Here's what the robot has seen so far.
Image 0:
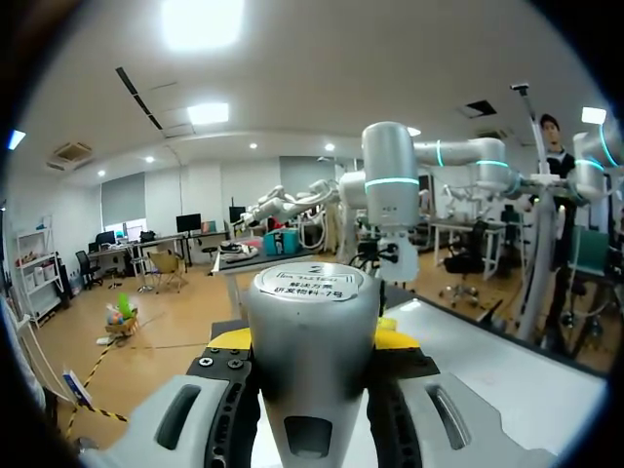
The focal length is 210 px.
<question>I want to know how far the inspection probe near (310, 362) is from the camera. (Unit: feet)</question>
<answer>0.2</answer>
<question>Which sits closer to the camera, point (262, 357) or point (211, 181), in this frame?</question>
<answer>point (262, 357)</answer>
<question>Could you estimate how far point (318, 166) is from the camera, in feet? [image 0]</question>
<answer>17.0</answer>
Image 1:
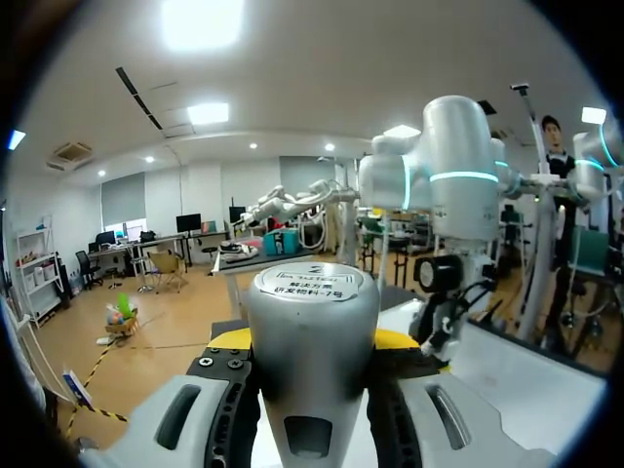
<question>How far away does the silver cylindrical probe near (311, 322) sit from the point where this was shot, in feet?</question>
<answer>0.2</answer>
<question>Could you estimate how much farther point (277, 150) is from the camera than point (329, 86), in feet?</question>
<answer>7.6</answer>
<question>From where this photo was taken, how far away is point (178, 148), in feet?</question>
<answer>9.9</answer>
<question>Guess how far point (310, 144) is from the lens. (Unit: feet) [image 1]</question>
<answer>14.0</answer>
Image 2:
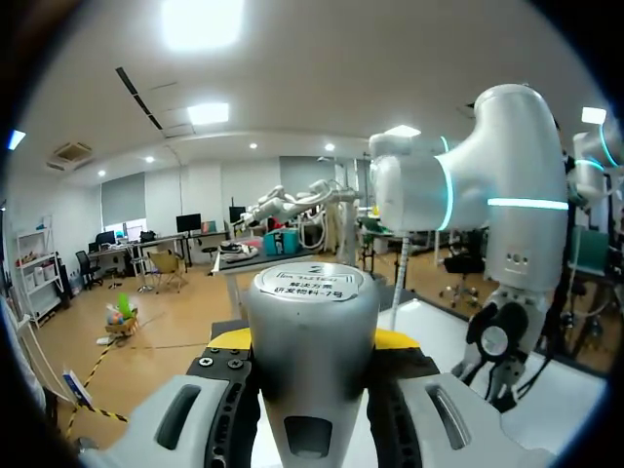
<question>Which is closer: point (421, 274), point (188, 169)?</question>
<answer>point (421, 274)</answer>
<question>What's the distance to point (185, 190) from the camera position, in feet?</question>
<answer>13.4</answer>
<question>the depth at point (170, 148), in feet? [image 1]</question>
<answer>9.5</answer>
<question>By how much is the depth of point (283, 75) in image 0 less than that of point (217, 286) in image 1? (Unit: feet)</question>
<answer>4.0</answer>
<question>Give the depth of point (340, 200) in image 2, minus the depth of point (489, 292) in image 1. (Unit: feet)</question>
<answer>5.9</answer>
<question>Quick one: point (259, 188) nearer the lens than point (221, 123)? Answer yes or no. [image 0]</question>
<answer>No.</answer>
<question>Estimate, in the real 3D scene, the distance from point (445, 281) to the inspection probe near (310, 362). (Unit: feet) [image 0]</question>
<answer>10.2</answer>
